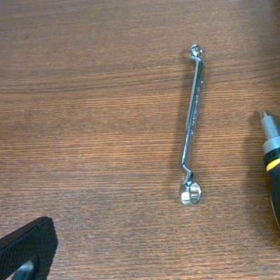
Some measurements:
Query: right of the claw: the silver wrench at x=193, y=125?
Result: yep
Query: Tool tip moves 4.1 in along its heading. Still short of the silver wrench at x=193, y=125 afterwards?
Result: yep
